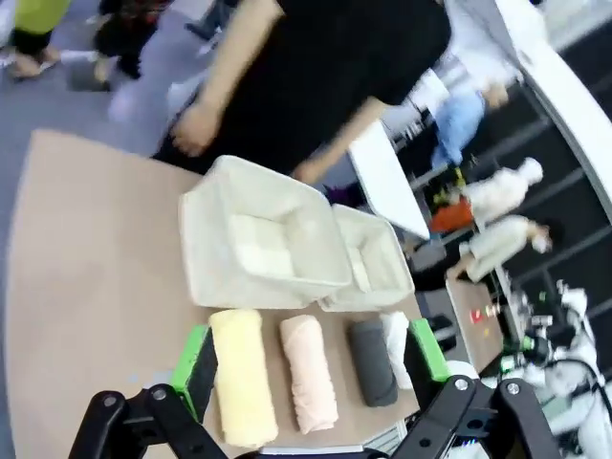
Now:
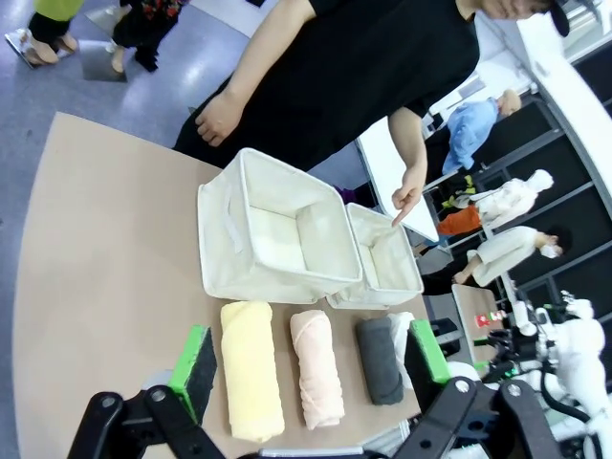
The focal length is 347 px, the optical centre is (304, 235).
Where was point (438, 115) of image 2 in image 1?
[427, 110]
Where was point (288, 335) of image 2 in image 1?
[278, 340]
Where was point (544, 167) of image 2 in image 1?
[533, 155]
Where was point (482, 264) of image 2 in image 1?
[474, 259]
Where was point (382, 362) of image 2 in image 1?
[375, 363]
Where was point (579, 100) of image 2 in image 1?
[566, 89]
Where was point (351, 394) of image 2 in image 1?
[345, 397]
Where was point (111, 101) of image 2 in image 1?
[95, 111]
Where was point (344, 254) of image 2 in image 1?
[332, 257]
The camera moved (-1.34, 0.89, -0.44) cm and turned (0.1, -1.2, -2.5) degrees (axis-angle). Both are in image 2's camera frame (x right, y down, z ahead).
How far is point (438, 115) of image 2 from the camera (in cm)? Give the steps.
Match in image 1: (427, 110)
Lens distortion: too large to triangulate
Estimated depth ≈ 416.7 cm
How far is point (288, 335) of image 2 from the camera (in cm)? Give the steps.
Match in image 1: (278, 340)
Lens distortion: small
Corrected for the turn = (278, 340) rotated by (-0.1, 1.2, 2.5) degrees = (281, 339)
Parallax in x = 281 − 288 = -7 px, too small to triangulate
Estimated depth ≈ 63.7 cm
